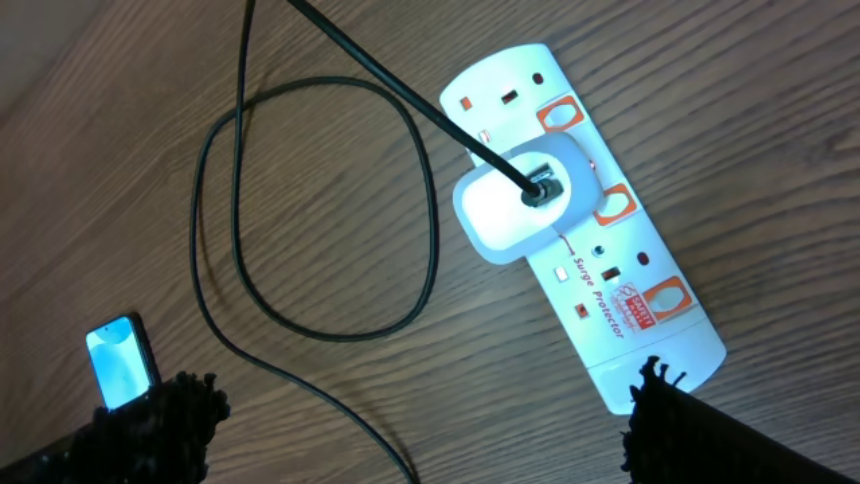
Which way, and how far, should the hand shift sideways to be centered on the socket strip at (590, 274) (m)? Return JSON. Count right as positive. -> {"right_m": 0.085}
how far forward along the gripper's pointing direction is the socket strip at (590, 274) relative to the finger tips
(in m) Return JSON. -> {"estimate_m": 0.129}
